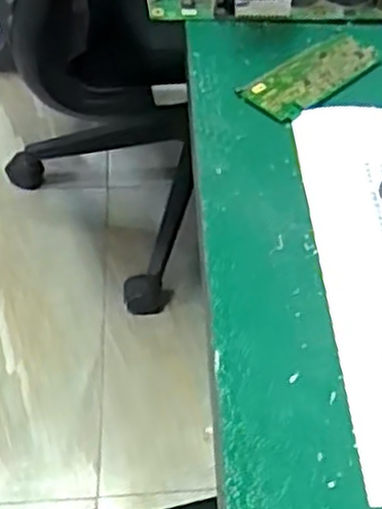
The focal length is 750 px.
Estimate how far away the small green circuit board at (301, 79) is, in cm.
40.1
